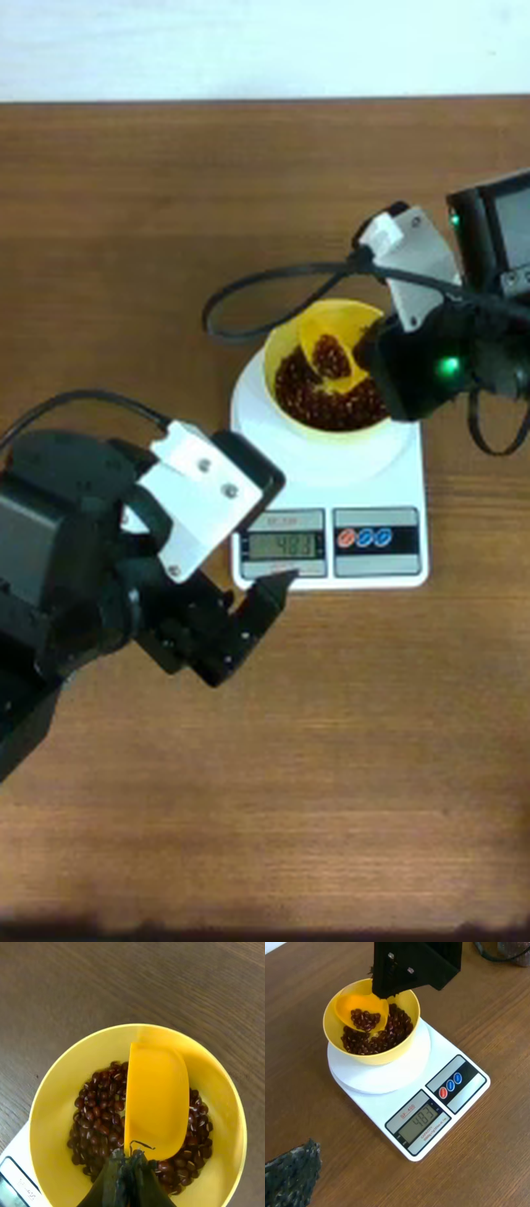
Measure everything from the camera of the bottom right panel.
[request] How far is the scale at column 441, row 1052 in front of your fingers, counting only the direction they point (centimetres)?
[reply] Approx. 24.8 centimetres.
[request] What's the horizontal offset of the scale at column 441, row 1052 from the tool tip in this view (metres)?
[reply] From here, 0.010 metres right.
